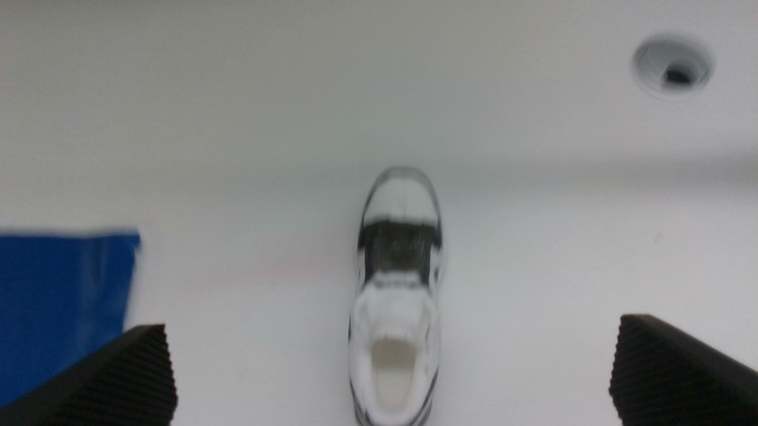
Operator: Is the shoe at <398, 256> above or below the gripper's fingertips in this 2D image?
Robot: above
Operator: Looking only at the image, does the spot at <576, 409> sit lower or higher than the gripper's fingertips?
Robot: lower
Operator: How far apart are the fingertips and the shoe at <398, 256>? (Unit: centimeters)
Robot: 17.0cm
